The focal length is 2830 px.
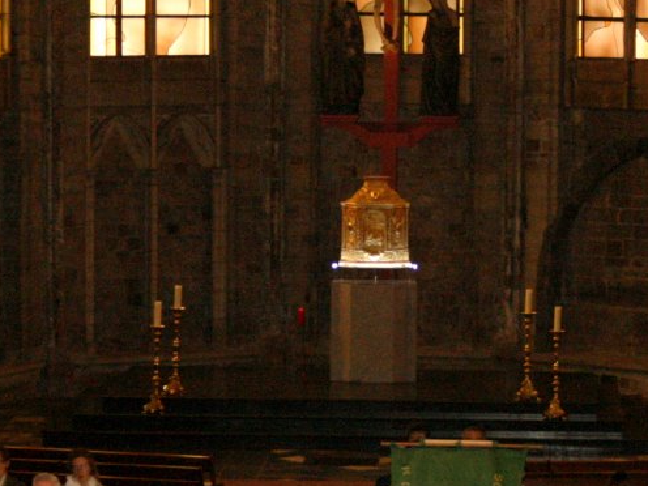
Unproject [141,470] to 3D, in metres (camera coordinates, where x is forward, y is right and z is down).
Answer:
(24.42, -1.58, 1.97)

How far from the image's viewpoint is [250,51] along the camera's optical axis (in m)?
34.6

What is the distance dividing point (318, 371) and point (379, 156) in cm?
425

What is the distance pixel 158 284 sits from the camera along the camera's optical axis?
34.4 m

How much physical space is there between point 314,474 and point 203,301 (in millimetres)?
7084

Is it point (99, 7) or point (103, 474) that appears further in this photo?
point (99, 7)

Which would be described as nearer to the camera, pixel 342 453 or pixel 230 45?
pixel 342 453

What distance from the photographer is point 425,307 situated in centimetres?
3488

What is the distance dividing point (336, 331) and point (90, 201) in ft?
16.3

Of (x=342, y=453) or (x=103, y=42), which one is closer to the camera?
(x=342, y=453)

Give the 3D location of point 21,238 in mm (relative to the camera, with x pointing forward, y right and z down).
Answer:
(33375, -3574, -54)

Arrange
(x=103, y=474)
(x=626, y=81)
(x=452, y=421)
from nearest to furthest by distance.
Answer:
(x=103, y=474)
(x=452, y=421)
(x=626, y=81)

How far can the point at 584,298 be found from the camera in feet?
113

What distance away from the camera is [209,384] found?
3037 centimetres

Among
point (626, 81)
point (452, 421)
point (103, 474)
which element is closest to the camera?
point (103, 474)

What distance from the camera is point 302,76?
34615 mm

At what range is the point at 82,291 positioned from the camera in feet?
111

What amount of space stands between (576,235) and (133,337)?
18.2 ft

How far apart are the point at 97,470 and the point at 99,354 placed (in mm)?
10109

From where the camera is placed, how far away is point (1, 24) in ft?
109

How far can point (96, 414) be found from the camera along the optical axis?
29.1 m

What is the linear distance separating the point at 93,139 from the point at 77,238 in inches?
47.7

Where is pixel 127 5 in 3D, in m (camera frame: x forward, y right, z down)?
(34.32, -2.39, -2.88)
